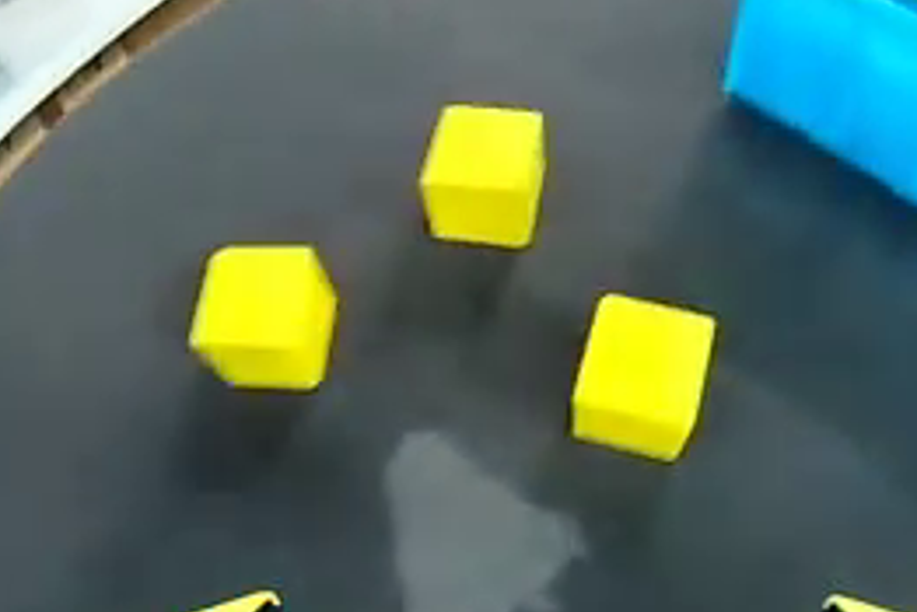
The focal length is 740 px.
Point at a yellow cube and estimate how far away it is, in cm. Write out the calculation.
Location: (642, 375)
Edge pixels: (581, 361), (700, 391)
Size in the image = sqrt((700 - 581)**2 + (391 - 361)**2) = 123 px
Physical size ~ 3.0 cm
Distance = focal length * physical size / size in the image = 740 * 3.0 / 123 = 18.0 cm
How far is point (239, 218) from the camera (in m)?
0.236
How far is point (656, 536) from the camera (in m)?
0.191
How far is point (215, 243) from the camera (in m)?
0.232
